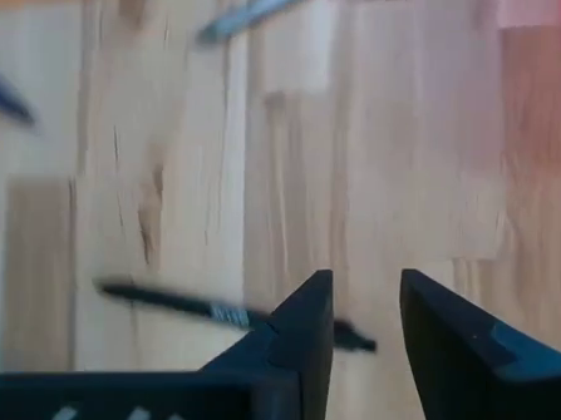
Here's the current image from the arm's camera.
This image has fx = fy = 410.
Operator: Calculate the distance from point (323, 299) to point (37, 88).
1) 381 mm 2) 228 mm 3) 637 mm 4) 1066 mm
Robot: 2)
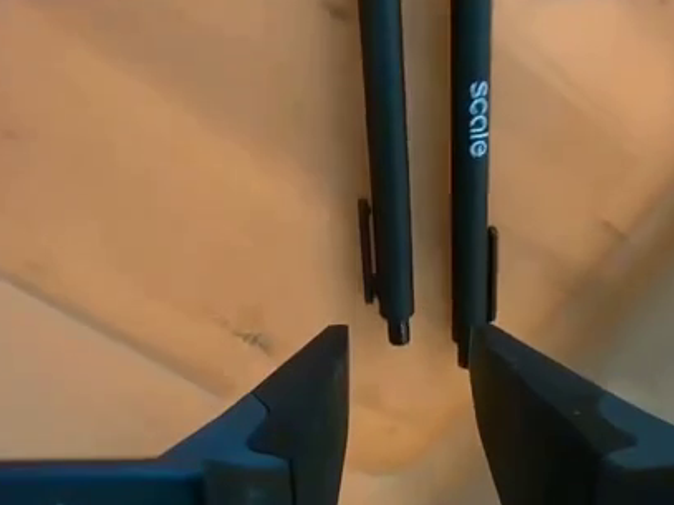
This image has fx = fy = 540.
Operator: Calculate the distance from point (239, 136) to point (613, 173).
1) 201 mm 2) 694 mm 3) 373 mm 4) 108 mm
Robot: 4)
